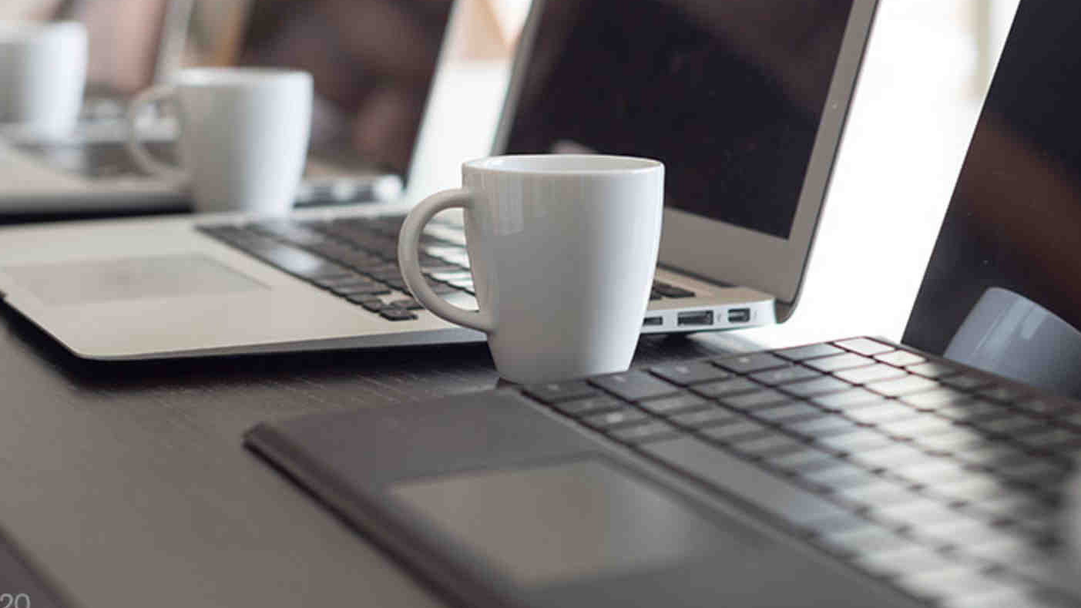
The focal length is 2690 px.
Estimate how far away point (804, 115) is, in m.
0.90
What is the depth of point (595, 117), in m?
1.01
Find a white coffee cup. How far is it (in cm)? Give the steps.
Pixel: (551, 258)
Edges: (397, 260), (655, 258)
Size in the image = √((655 − 397)² + (260 − 258)²) = 258 px
Actual size ≈ 7.5 cm
Distance = focal length × actual size ÷ size in the image = 2690 × 7.5 ÷ 258 = 78.2 cm
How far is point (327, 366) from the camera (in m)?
0.83
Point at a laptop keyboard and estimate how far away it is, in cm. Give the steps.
Pixel: (368, 258)
Edges: (198, 229), (689, 295)
Size in the image = √((689 − 198)² + (295 − 229)²) = 495 px
Actual size ≈ 17.5 cm
Distance = focal length × actual size ÷ size in the image = 2690 × 17.5 ÷ 495 = 95.1 cm
